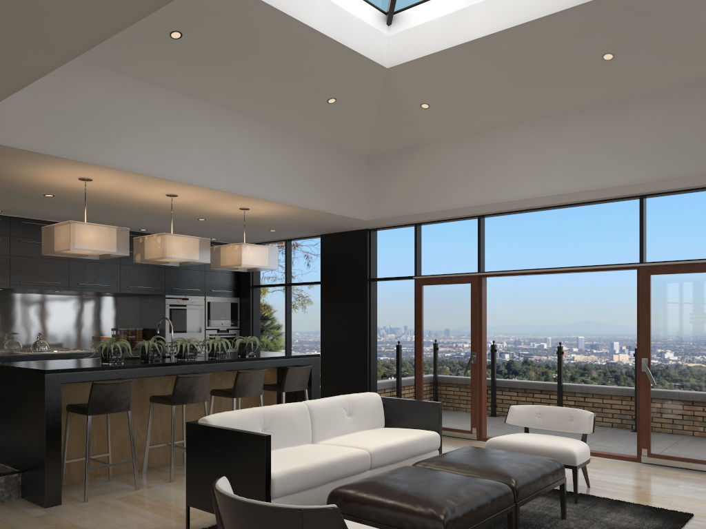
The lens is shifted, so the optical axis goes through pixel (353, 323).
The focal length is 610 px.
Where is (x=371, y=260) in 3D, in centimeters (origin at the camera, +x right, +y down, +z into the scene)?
(25, -87, 844)

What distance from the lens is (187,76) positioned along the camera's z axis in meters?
5.41

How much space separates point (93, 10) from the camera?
8.34 ft

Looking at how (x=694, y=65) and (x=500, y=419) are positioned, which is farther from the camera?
(x=500, y=419)

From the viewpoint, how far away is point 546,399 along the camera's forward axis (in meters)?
8.77

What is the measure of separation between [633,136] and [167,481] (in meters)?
5.36

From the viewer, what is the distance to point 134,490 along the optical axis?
518cm

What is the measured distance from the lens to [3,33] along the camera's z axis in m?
2.74

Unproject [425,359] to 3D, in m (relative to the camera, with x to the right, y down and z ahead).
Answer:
(0.93, 0.47, 7.84)

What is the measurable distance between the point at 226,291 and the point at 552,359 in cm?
517

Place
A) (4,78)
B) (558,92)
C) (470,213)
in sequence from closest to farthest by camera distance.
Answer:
(4,78), (558,92), (470,213)

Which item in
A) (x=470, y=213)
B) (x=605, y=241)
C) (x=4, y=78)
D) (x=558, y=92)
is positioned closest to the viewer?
(x=4, y=78)

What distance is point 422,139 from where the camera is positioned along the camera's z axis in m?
7.13

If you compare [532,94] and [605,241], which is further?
[605,241]

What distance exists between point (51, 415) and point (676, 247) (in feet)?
19.3

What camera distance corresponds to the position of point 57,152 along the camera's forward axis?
15.7 ft

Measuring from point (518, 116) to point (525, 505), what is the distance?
13.0 feet

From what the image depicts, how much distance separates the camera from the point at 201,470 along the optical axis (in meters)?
4.08

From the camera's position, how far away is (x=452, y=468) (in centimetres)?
411

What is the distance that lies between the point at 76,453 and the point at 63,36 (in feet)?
12.6

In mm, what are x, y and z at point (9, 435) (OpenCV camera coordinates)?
(-2878, 948, 5107)

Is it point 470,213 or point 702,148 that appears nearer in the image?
point 702,148

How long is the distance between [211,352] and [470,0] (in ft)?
13.5
